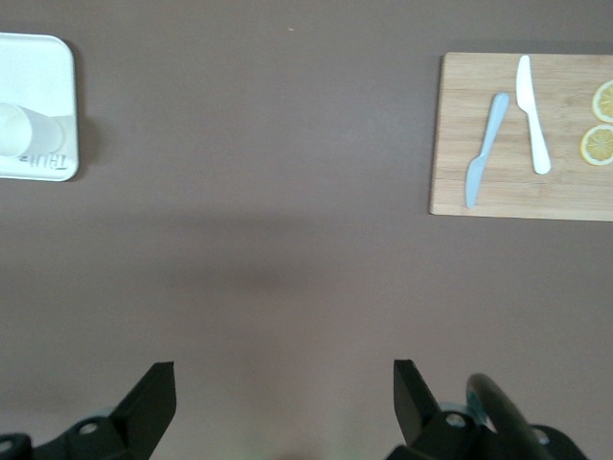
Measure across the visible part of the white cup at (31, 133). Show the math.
Actual size ≈ 6.3 cm
Opposite edges: (31, 110), (31, 154)
Size in pixels = 154 − 110 = 44 px
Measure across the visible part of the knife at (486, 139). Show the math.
Actual size ≈ 16.8 cm
Opposite edges: (466, 201), (502, 92)
Size in pixels = √((502 − 466)² + (201 − 92)²) = 115 px
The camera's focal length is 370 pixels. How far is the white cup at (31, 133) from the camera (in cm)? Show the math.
Depth = focal length × actual size ÷ size in pixels = 370 × 6.3 ÷ 44 = 53.0 cm
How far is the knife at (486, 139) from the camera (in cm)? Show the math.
Depth = focal length × actual size ÷ size in pixels = 370 × 16.8 ÷ 115 = 54.1 cm
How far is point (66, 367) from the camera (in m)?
0.667
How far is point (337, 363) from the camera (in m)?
0.642
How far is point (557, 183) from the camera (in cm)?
56.7
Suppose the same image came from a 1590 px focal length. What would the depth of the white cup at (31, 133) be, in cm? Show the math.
Depth = focal length × actual size ÷ size in pixels = 1590 × 6.3 ÷ 44 = 227.7 cm
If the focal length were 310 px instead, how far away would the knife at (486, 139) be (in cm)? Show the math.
Depth = focal length × actual size ÷ size in pixels = 310 × 16.8 ÷ 115 = 45.3 cm
